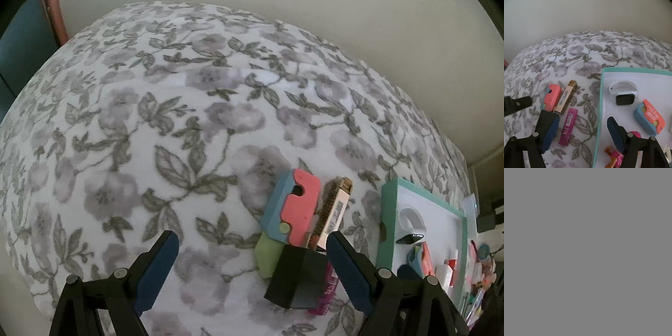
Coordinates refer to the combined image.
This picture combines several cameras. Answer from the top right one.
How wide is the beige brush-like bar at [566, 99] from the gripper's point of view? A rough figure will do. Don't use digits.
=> Two centimetres.
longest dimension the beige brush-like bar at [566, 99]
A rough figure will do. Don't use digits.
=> Eight centimetres.
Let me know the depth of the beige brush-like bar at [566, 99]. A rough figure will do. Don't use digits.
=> Eighteen centimetres.
